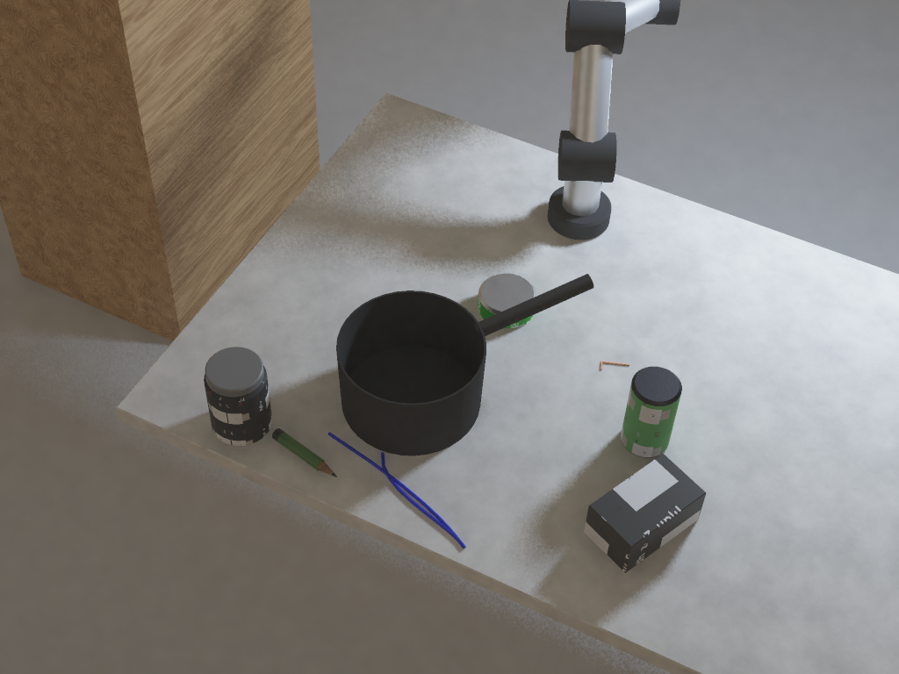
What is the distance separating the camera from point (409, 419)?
1.782 m

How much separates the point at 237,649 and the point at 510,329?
0.857 metres

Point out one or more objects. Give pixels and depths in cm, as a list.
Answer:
- jar (238, 396): 176.7 cm

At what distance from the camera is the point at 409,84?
3480mm

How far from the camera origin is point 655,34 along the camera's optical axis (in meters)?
3.643

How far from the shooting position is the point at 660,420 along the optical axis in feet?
5.866

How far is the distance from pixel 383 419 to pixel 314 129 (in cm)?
143.6

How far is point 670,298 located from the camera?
2.046 meters

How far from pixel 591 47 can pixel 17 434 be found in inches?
56.72

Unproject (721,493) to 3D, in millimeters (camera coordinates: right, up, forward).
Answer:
(361, -208, 1819)

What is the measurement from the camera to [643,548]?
1721 millimetres

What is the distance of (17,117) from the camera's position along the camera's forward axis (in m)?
2.597

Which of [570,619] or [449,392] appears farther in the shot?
[449,392]

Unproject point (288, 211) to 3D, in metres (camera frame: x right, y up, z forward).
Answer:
(-0.252, 0.196, 2.145)

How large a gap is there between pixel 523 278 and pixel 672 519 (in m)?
0.463

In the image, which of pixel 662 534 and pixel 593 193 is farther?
pixel 593 193

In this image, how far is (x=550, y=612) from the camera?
1712 mm

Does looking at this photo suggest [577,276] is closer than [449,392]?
No
